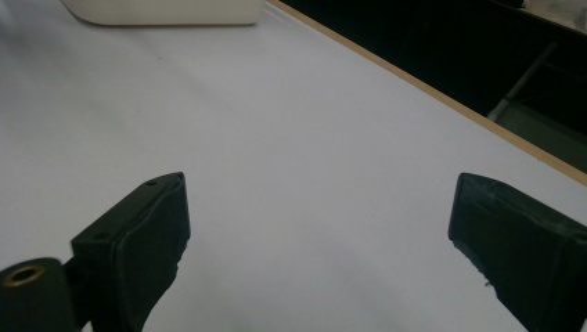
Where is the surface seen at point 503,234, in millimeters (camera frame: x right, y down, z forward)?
(52, 17, 74)

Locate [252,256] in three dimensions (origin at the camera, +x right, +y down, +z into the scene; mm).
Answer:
(-22, 50, 166)

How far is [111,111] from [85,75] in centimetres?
5.7

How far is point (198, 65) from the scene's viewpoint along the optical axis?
0.312 metres

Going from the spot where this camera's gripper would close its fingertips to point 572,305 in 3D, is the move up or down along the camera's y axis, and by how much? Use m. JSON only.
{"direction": "down", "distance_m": 0.022}

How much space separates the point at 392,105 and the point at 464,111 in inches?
6.88

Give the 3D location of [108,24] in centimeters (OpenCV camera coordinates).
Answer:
(-19.8, -15.2, 32.1)

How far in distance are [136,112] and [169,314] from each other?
159 millimetres

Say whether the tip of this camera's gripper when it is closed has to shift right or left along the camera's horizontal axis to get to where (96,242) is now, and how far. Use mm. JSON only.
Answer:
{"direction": "left", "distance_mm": 46}

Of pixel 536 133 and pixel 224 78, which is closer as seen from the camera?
pixel 224 78

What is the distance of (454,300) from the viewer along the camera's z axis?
6.96 inches

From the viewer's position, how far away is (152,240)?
0.070 meters

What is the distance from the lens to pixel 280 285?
0.516 feet

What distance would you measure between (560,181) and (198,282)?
37.8 centimetres

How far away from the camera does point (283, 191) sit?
208 mm

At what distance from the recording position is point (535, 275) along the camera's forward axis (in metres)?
0.066

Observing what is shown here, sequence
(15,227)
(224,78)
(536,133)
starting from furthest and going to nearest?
(536,133) > (224,78) > (15,227)

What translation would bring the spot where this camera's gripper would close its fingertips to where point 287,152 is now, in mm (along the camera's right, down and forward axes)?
(-13, -17, 129)

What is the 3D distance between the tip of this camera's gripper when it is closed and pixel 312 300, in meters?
0.077

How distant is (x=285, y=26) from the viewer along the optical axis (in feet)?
1.559

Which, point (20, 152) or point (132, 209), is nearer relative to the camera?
point (132, 209)

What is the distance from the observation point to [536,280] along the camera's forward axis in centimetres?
6.6

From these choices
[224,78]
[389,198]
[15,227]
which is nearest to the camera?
[15,227]

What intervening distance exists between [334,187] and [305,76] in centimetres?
18.0

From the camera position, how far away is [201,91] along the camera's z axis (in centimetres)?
27.6

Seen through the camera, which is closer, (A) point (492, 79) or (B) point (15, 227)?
(B) point (15, 227)

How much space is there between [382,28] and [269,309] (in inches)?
62.34
